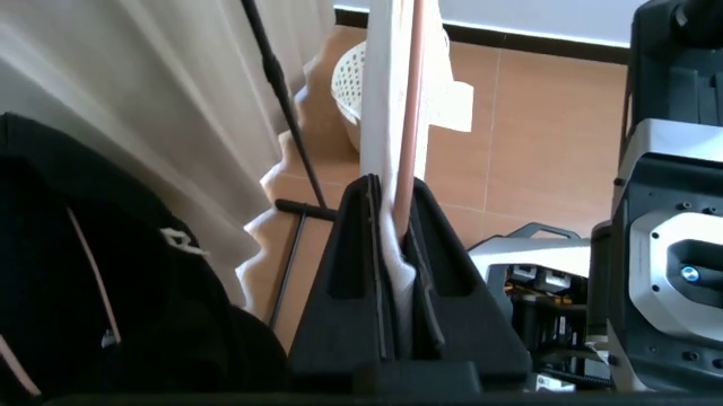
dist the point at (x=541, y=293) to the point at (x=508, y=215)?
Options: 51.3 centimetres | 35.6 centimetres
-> 35.6 centimetres
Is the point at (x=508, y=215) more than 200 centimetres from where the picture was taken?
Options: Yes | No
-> No
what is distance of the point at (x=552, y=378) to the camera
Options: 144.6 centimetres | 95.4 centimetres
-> 95.4 centimetres
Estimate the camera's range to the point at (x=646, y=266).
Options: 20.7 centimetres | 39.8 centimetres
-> 39.8 centimetres
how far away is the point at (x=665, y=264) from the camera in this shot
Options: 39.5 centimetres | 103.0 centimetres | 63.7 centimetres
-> 39.5 centimetres
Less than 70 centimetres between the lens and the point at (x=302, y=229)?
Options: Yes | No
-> No
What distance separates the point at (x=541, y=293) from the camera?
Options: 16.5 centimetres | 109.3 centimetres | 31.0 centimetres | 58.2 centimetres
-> 109.3 centimetres
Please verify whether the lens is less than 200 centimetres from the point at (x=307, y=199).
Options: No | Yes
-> Yes
